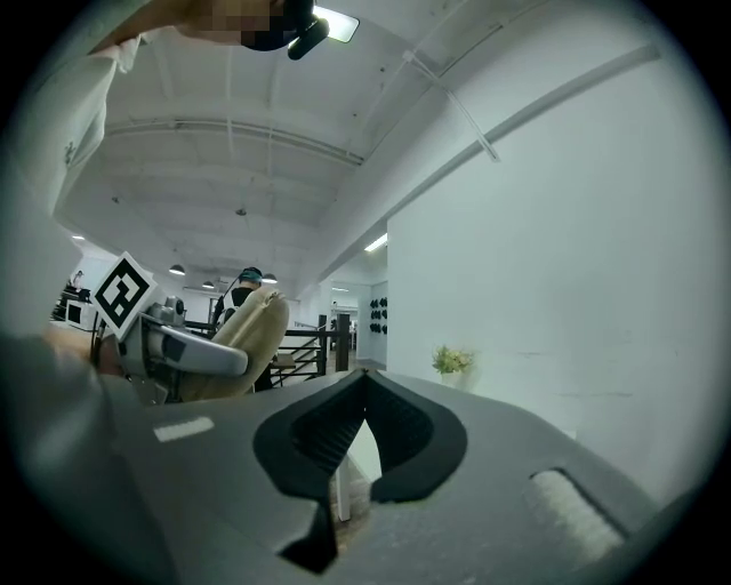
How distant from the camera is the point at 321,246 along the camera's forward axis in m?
3.623

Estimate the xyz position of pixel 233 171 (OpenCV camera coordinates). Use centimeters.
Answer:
(-227.4, -205.4, 220.1)

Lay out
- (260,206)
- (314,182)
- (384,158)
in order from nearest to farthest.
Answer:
(384,158) < (314,182) < (260,206)

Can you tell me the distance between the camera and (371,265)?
14.831 ft

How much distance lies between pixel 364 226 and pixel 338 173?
4.857ft

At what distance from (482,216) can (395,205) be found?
30.33 inches

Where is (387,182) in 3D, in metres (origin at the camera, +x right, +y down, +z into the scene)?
(0.212, -1.036, 1.484)

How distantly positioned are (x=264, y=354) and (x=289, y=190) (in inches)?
140.62

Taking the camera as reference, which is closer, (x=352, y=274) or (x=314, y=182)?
(x=314, y=182)

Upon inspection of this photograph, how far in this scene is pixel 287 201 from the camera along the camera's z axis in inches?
124.28

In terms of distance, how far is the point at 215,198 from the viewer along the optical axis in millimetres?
2725

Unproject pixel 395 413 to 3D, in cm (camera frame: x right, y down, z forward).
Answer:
(1.5, 6.2, 7.7)

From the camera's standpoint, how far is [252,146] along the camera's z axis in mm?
1818

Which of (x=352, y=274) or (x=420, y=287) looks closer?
(x=420, y=287)

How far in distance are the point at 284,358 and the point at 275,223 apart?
357.7 cm

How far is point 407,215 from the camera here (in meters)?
1.271

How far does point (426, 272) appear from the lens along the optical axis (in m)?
1.043

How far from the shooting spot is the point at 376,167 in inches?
68.66

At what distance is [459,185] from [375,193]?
3.406 feet

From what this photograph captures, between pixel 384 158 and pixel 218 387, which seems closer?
pixel 218 387

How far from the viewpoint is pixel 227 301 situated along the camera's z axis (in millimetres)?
1078

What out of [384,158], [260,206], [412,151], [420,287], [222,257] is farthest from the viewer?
[222,257]

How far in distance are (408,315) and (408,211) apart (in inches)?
31.34
